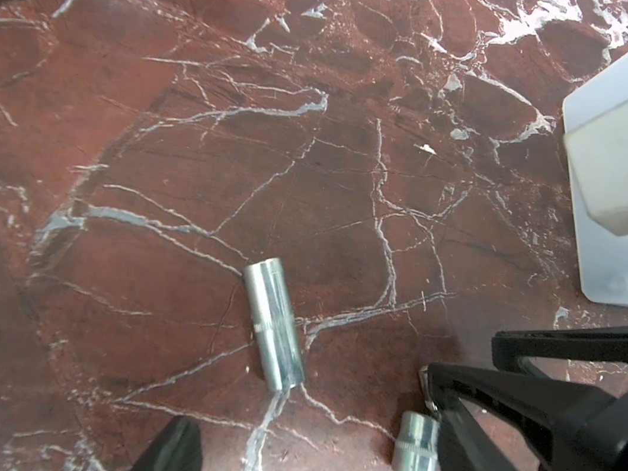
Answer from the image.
the short socket near (x=414, y=445) camera depth	18 cm
point (x=339, y=48) camera distance	21 cm
camera-to-point (x=20, y=10) distance	16 cm
range to point (x=82, y=298)	15 cm
nearer to lens (point (x=336, y=218) / point (x=236, y=381))	point (x=236, y=381)
true distance the short socket near (x=414, y=445) to point (x=82, y=298)	15 cm
